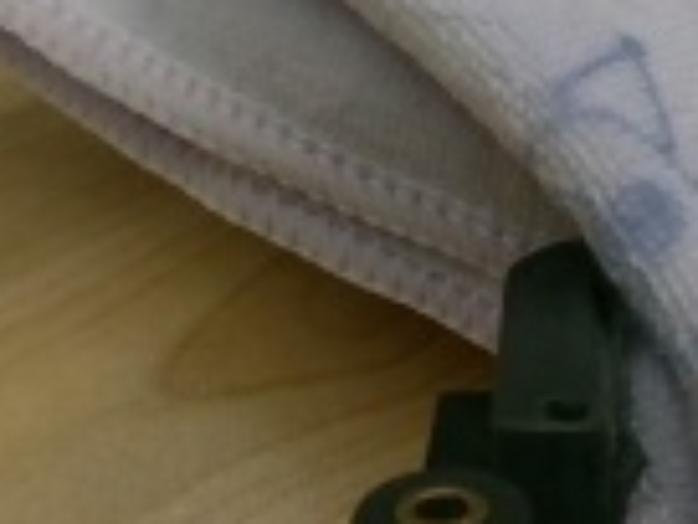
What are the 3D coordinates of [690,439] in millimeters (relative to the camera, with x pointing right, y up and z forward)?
(29, -15, 90)

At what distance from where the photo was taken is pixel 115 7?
10.9cm

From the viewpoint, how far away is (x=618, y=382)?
0.295ft

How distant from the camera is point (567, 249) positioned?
0.338 ft

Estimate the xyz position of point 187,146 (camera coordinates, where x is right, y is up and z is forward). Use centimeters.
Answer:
(-1.6, 1.2, 11.8)

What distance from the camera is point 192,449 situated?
0.438ft

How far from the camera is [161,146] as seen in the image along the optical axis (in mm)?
118

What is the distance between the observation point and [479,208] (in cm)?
10.7

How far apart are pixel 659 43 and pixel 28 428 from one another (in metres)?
0.083

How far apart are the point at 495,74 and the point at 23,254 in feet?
0.250

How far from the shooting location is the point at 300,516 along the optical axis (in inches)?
5.13

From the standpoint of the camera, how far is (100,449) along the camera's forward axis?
13.2cm

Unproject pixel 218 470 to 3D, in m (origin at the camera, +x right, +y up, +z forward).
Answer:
(-0.014, -0.024, 0.132)

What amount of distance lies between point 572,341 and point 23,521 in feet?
0.230

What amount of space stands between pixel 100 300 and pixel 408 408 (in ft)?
0.130

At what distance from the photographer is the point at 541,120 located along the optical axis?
89 millimetres
